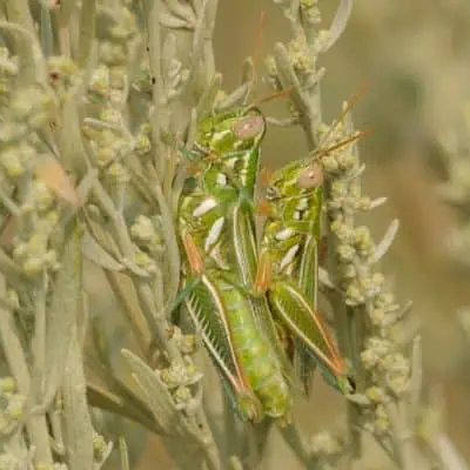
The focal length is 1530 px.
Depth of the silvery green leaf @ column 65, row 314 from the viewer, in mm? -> Maybe 123mm.
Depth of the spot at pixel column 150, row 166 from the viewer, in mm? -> Maybe 134mm.
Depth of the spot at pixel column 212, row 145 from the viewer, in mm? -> Maybe 155mm.
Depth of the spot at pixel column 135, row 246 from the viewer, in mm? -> Maybe 133mm.
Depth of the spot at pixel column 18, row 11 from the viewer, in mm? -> Maybe 126mm.
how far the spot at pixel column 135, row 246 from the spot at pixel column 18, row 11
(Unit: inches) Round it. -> About 1in.
